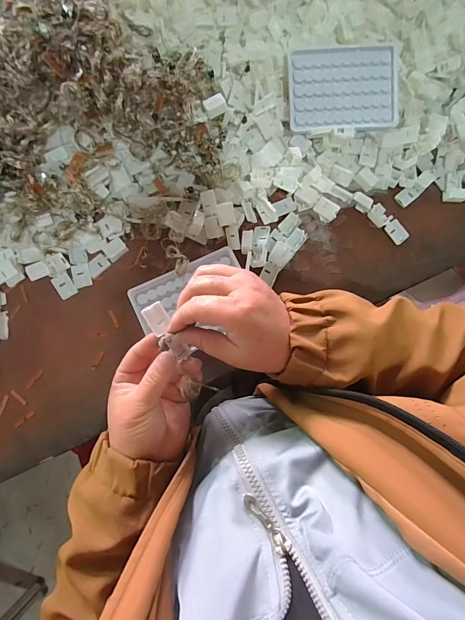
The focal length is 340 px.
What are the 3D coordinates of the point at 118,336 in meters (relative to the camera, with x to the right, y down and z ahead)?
(-0.130, 0.030, 0.384)

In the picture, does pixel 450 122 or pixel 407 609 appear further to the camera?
pixel 450 122

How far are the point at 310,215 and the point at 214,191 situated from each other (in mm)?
123

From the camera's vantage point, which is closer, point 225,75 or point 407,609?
point 407,609

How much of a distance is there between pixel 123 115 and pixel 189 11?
0.19 meters

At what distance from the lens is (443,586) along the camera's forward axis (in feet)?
0.54

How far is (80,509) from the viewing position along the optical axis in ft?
0.93

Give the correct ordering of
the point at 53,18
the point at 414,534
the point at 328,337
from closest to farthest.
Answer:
1. the point at 414,534
2. the point at 328,337
3. the point at 53,18

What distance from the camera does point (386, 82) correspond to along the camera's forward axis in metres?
0.41

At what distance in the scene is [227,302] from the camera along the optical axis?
255 millimetres

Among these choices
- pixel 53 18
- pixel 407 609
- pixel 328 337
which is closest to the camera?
pixel 407 609

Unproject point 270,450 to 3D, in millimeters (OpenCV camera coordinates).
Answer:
(29, 106, 255)

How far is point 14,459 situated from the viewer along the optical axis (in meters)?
0.35

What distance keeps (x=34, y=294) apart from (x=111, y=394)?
174mm

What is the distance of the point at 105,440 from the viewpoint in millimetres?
297

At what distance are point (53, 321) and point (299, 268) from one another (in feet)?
0.97

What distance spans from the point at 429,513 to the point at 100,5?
478mm

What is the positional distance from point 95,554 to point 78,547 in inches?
0.57

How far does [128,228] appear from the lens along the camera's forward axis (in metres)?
0.40

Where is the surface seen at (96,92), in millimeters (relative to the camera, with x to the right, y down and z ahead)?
(-137, -220, 341)

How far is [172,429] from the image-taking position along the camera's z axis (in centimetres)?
30.9

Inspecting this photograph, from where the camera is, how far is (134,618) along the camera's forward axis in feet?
0.60

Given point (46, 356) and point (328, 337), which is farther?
point (46, 356)
